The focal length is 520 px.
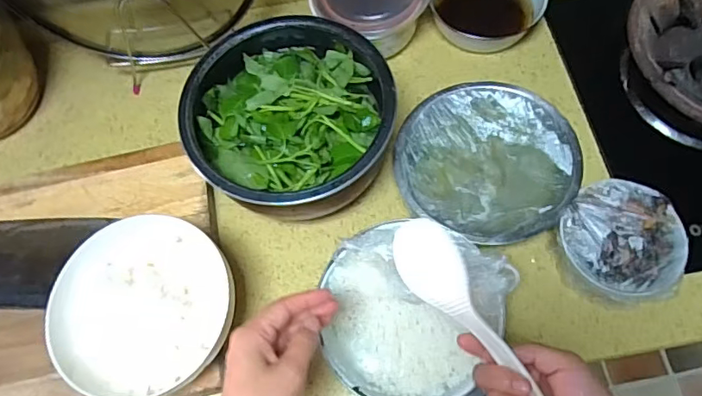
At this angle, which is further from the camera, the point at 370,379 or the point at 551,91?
the point at 551,91

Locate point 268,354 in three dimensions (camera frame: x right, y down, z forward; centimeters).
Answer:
(-6.1, 11.6, 39.2)

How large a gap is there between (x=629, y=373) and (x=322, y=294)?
1.279m

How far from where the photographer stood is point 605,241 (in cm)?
52.6

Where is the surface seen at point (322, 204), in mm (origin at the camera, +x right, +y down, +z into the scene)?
(-35, 8, 639)

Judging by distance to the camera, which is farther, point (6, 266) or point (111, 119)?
point (111, 119)

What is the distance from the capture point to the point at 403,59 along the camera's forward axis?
71.8 centimetres

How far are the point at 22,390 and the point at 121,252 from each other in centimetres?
18.1

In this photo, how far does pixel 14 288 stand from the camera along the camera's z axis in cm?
58.2

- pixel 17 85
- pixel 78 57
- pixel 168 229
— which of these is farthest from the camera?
pixel 78 57

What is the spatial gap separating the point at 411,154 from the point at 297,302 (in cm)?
26.4

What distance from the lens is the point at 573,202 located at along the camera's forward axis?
552mm

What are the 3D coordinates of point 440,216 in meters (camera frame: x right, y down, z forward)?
(0.100, 0.021, 0.574)

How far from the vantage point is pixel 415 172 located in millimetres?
613

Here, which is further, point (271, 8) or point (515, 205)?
point (271, 8)

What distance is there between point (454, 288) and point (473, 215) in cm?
20.2

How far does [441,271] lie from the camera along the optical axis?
0.395m

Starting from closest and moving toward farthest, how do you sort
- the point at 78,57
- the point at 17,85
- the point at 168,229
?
the point at 168,229 → the point at 17,85 → the point at 78,57

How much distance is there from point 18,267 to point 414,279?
45.6cm

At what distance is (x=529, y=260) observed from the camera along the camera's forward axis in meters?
0.599

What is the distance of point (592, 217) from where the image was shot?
0.537m

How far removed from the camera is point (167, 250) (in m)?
0.547

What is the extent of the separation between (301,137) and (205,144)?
0.108 m
